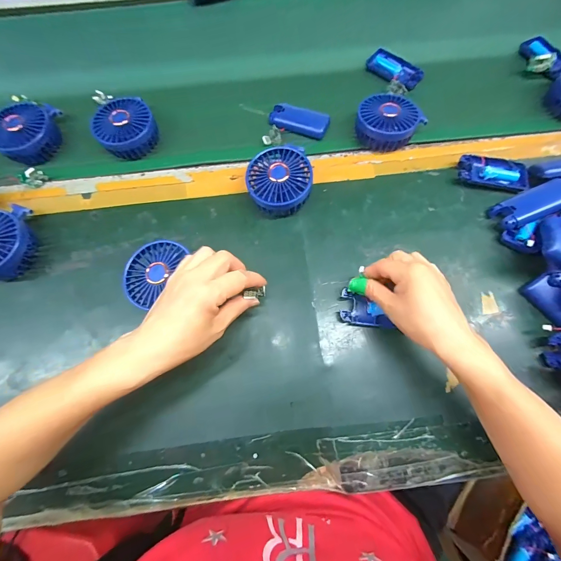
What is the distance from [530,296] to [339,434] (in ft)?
0.960

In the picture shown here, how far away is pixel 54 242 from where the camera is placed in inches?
15.86

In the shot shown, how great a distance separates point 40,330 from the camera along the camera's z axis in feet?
1.236

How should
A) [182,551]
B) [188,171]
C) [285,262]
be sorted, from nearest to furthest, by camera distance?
[182,551]
[285,262]
[188,171]

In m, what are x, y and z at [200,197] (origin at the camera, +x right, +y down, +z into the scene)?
(-0.115, -0.119, 0.423)

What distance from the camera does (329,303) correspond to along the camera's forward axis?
0.379 meters

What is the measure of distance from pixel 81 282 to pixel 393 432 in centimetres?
42.9

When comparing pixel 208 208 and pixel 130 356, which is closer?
pixel 130 356

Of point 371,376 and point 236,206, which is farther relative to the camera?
point 236,206

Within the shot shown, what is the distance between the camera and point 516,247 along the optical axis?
38.1cm

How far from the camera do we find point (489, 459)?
0.320m

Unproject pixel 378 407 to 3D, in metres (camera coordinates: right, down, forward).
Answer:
(0.113, 0.147, 0.341)

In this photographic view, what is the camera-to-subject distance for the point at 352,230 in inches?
15.94

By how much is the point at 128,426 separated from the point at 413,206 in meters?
0.460

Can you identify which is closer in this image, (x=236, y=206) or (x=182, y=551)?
(x=182, y=551)

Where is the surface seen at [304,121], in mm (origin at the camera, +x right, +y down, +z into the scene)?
(37, -245, 454)

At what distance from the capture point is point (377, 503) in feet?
1.204

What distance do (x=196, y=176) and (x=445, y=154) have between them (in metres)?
0.364

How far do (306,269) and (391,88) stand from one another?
1.081 feet

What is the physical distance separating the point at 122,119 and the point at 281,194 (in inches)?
10.38

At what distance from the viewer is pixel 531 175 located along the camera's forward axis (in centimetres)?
41.4

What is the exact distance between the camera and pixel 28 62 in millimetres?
645

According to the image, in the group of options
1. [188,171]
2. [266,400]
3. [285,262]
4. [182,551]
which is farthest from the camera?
[188,171]
